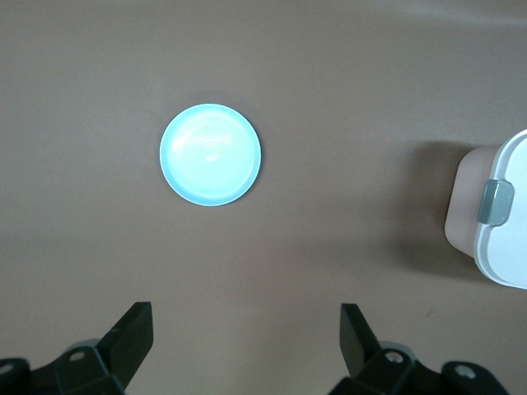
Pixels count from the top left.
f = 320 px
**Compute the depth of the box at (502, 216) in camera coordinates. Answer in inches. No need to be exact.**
18 in.

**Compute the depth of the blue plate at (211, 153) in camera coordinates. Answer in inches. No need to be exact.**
23 in.

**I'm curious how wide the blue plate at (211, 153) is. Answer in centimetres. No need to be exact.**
19 cm.

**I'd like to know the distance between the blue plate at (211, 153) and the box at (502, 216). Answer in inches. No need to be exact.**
19 in.

